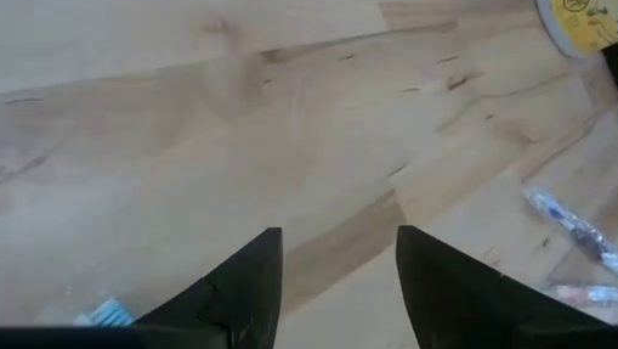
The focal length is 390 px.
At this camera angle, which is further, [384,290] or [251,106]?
[384,290]

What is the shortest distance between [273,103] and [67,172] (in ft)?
0.339

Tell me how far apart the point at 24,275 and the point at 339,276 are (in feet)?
0.459

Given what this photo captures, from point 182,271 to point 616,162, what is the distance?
51.5 cm

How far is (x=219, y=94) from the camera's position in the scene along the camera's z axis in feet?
0.642

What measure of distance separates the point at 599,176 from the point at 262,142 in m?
0.409

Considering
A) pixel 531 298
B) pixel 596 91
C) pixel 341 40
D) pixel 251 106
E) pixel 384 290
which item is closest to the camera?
pixel 531 298

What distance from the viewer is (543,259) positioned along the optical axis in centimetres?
32.8

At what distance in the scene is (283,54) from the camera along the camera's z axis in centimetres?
22.3

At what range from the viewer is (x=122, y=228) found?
6.28 inches

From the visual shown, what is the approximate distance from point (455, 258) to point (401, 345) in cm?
16.5

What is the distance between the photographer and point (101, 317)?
144mm

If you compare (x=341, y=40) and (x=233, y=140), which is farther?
(x=341, y=40)

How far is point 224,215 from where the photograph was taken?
0.185 meters

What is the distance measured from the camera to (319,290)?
205 mm

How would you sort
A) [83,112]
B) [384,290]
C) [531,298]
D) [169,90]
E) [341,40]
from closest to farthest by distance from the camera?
1. [531,298]
2. [83,112]
3. [169,90]
4. [384,290]
5. [341,40]

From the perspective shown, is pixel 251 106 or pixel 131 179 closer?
pixel 131 179

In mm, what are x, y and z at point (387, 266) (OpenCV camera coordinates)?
(46, 54, 233)

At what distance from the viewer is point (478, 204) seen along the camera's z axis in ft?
0.970

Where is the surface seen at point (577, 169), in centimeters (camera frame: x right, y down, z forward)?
(27.6, -0.5, 40.2)

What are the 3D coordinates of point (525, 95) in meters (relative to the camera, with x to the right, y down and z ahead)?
(0.206, -0.075, 0.372)

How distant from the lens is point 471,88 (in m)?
0.324

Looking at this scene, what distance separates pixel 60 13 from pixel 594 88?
1.812ft
